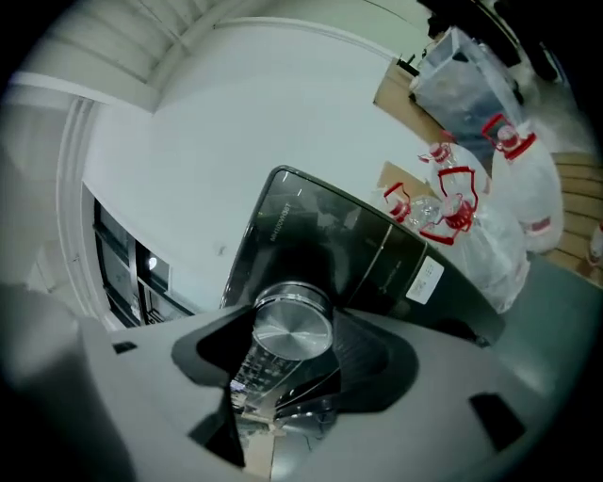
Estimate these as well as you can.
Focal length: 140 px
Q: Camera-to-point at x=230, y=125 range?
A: around 714 mm
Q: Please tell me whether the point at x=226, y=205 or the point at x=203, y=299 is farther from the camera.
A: the point at x=203, y=299
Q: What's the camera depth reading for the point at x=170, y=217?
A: around 898 mm
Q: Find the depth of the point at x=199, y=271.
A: around 1004 mm
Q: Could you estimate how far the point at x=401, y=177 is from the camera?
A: around 597 mm
